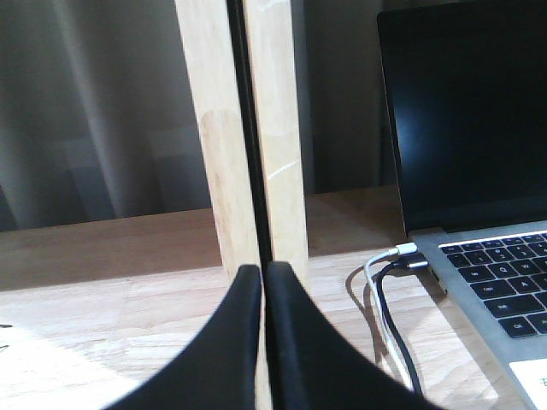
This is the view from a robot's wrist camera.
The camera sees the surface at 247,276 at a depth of eleven centimetres.
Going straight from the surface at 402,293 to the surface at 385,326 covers six centimetres.
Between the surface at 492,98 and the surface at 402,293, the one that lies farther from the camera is the surface at 492,98.
